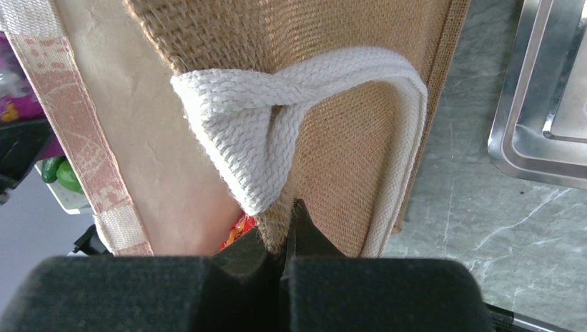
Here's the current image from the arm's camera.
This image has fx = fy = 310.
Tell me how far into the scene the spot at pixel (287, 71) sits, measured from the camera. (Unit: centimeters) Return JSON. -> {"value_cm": 9.1}
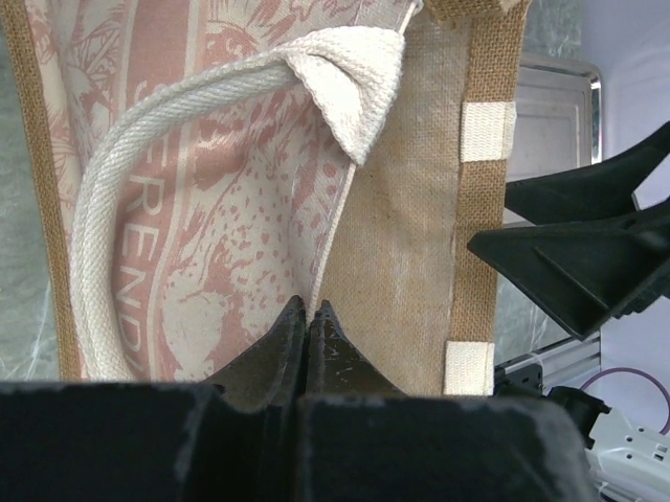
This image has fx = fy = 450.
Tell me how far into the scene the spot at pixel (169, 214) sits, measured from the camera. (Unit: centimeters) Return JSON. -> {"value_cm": 18.8}
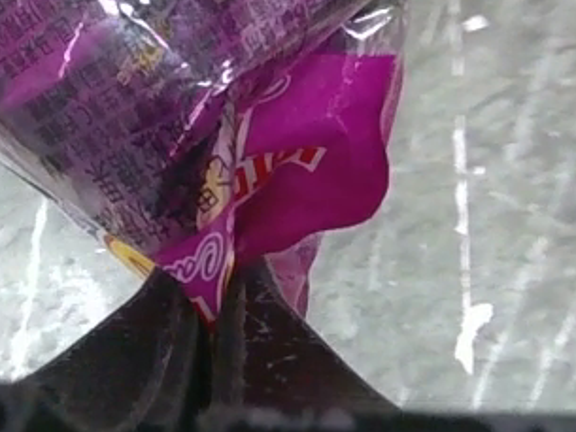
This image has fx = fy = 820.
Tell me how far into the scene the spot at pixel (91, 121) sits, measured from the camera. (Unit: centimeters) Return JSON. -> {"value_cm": 10.5}
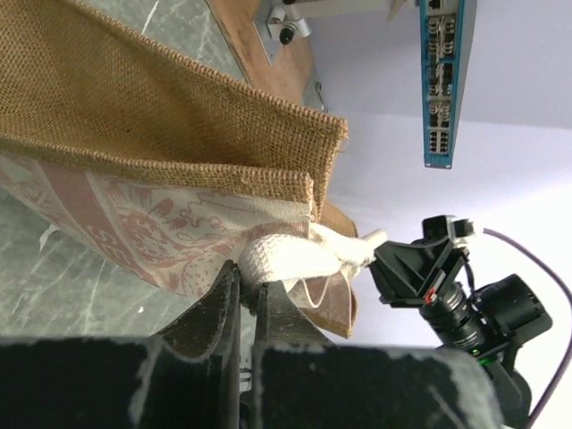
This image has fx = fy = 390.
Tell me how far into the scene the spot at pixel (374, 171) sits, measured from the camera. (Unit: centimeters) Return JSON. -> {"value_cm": 98.6}
